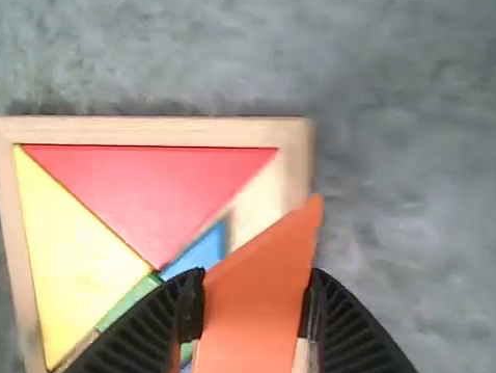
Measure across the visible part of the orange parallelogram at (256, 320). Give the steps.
Actual span ≈ 2.6 cm
Edges: (203, 311), (299, 328)
Span in pixels = √((299 − 203)² + (328 − 311)²) = 97 px
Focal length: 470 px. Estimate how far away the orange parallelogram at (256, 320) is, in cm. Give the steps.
Depth = focal length × actual span ÷ span in pixels = 470 × 2.6 ÷ 97 = 12.6 cm
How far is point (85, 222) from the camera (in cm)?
18.8
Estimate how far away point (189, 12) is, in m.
0.17
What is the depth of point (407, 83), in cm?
17.0
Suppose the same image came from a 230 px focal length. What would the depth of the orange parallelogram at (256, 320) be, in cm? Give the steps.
Depth = focal length × actual span ÷ span in pixels = 230 × 2.6 ÷ 97 = 6.2 cm
